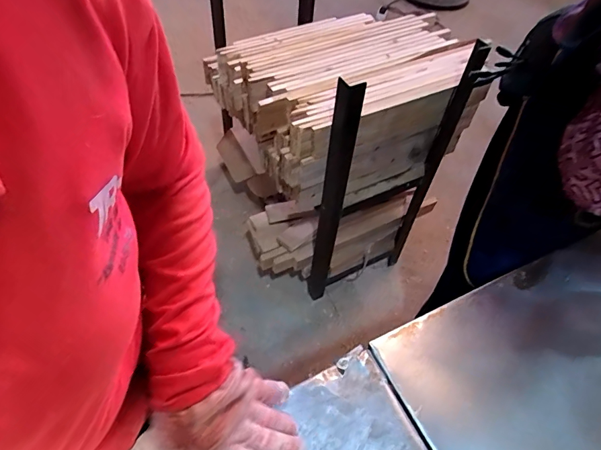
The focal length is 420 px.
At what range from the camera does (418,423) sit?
482mm

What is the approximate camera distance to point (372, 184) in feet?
3.415

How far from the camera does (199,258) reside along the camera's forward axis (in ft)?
1.298

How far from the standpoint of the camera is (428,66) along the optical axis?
3.047ft

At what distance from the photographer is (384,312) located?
125.5cm

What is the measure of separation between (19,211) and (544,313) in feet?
1.982

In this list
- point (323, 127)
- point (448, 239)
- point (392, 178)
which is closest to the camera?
point (323, 127)

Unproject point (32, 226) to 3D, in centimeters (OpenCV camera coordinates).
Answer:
(-11.3, 0.0, 17.9)

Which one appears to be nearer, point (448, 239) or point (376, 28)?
point (376, 28)

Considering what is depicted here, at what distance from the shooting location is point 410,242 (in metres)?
1.473

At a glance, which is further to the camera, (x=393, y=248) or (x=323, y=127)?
(x=393, y=248)

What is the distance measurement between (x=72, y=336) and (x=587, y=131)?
0.526 meters

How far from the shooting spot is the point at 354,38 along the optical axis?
41.17 inches

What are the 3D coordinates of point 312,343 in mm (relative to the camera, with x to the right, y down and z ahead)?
(34, 347, 1241)

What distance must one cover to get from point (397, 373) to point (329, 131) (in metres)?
0.491

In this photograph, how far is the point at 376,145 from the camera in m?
0.942

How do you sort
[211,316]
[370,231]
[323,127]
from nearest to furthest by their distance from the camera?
[211,316]
[323,127]
[370,231]

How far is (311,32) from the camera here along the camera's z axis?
3.981 ft

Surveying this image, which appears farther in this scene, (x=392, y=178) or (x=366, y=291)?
(x=366, y=291)

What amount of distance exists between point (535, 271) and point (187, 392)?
498 millimetres

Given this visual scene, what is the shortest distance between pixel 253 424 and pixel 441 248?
1.186m

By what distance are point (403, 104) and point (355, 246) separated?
52.4cm

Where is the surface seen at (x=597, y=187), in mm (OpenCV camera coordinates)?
(342, -44, 487)
